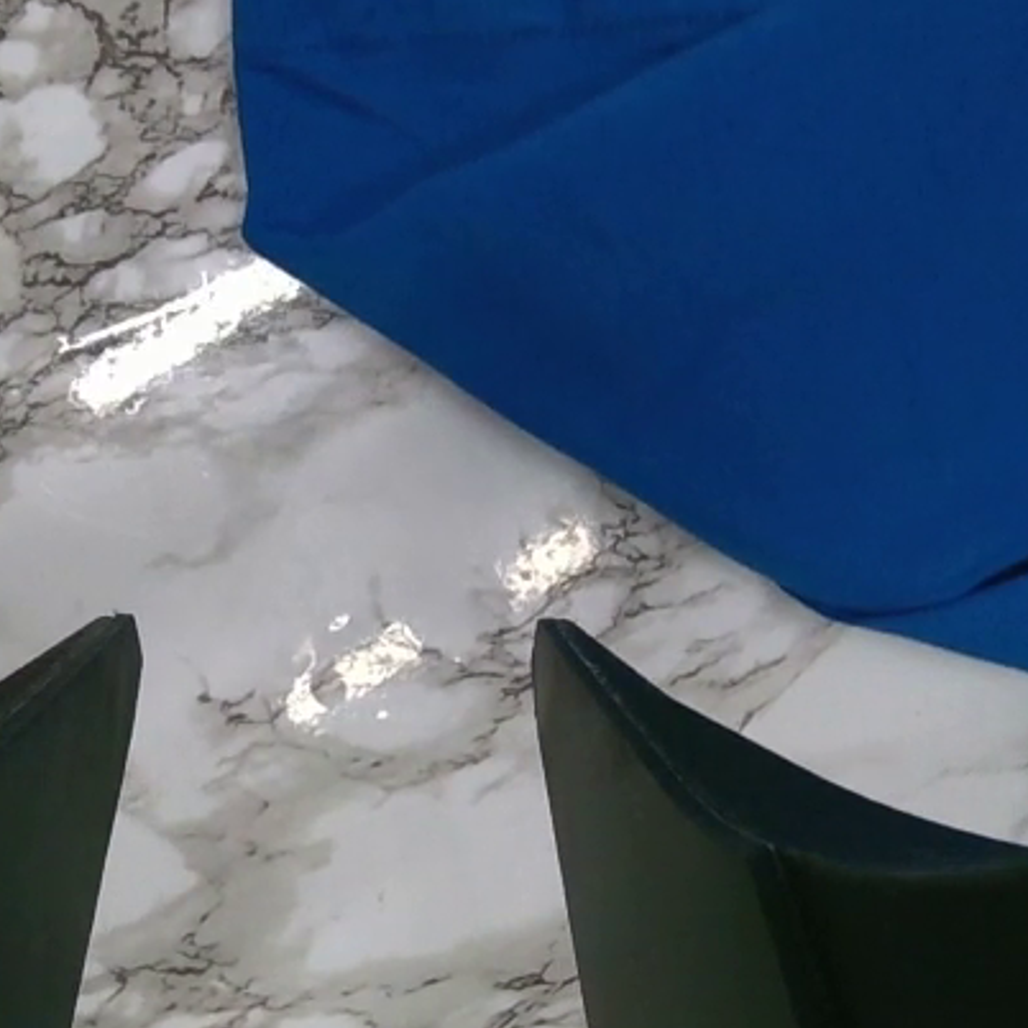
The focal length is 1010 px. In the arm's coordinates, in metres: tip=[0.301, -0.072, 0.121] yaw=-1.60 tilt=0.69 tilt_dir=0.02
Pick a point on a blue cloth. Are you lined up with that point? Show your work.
Blue cloth: at (783, 198)
Going straight down, the gripper lands at: (370, 512)
Error right in the picture ~ 0.092 m
Error up in the picture ~ 0.074 m
Picture right, in the arm's axes = (cos(yaw), sin(yaw)) = (cos(-1.60), sin(-1.60)) = (-0.029, -1.000)
Picture up, in the arm's axes = (-sin(yaw), cos(yaw)) = (1.000, -0.029)
Move = error right * picture right + error up * picture up = 0.092 * (-0.029, -1.000) + 0.074 * (1.000, -0.029) = (0.071, -0.094) m
Goal = tip + move = (0.301, -0.072) + (0.071, -0.094) = (0.372, -0.166) m
Length of the move = sqrt(0.071**2 + (-0.094)**2) = 0.118 m
Lined up (within 0.02 m)? 0.118 >= 0.02, so no
